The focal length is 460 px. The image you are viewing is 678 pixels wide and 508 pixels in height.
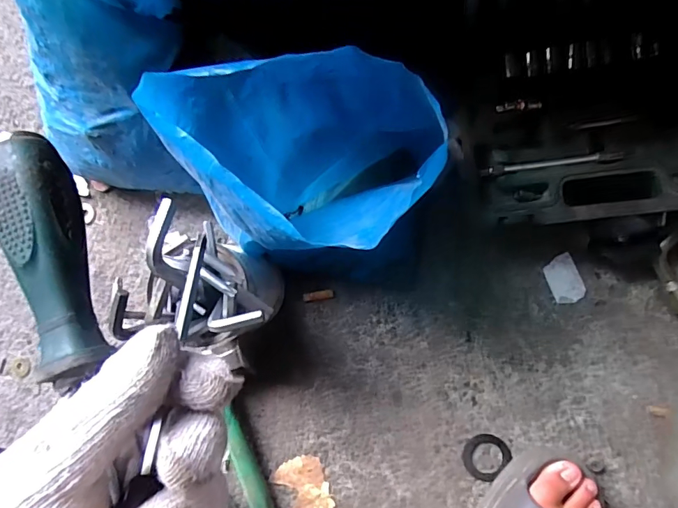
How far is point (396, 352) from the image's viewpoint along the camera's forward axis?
0.556 m

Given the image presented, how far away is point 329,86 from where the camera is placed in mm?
379

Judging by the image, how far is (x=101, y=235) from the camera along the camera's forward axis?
0.624 m

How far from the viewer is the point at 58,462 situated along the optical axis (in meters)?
0.150

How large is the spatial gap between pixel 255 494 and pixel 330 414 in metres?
0.127

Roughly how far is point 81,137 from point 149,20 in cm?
15.3

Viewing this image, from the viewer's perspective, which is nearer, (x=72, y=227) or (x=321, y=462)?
(x=72, y=227)

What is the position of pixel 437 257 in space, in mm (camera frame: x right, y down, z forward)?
(118, 5, 547)

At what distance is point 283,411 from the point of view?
0.577 meters

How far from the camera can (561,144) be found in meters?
0.470

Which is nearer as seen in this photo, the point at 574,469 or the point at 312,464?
the point at 574,469

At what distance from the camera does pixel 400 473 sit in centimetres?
55.0

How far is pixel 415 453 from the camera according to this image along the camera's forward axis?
54.9cm

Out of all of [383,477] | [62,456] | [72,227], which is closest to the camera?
[62,456]

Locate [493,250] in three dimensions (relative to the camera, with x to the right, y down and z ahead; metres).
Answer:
(0.180, -0.004, 0.534)

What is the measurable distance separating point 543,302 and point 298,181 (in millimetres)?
314

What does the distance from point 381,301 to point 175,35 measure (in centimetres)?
36.9

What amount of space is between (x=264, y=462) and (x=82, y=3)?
0.529 meters

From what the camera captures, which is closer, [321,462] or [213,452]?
[213,452]

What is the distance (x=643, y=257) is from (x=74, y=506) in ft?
1.824

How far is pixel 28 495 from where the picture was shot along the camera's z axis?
0.472 feet

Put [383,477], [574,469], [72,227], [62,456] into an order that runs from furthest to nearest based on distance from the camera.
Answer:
1. [383,477]
2. [574,469]
3. [72,227]
4. [62,456]

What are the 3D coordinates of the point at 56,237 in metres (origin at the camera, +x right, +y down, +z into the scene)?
(-0.117, -0.007, 0.190)
